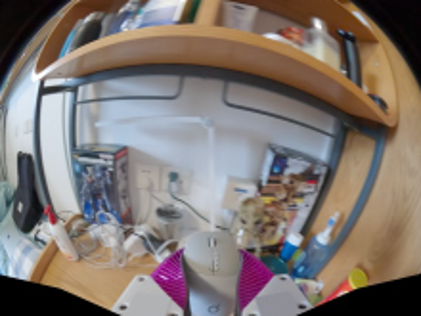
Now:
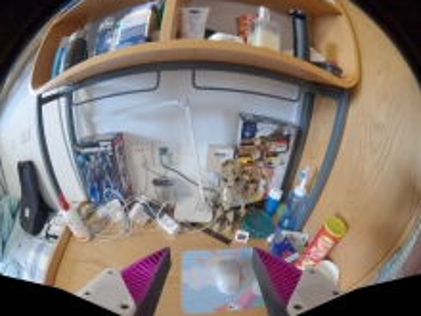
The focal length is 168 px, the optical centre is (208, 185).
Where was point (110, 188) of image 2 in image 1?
[105, 209]
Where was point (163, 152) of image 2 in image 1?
[173, 178]
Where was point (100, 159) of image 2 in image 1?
[98, 174]
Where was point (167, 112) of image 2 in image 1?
[184, 130]
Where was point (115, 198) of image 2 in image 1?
[110, 221]
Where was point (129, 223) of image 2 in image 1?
[123, 253]
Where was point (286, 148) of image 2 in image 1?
[314, 189]
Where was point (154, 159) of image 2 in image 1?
[161, 185]
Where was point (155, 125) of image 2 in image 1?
[168, 144]
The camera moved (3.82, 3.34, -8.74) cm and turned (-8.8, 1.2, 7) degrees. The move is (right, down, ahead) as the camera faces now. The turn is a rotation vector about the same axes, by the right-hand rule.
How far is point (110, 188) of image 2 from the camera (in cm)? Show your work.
In image 1: (105, 209)
Lens distortion: too large to triangulate
Depth by eye ~ 56.6 cm
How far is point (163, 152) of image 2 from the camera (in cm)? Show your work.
In image 1: (173, 178)
Lens distortion: small
Without the rotation = (173, 178) rotated by (8.8, -1.2, -7) degrees = (167, 156)
Shift in x = 167 - 163 = 4 px, too small to triangulate
Depth by eye ~ 57.1 cm
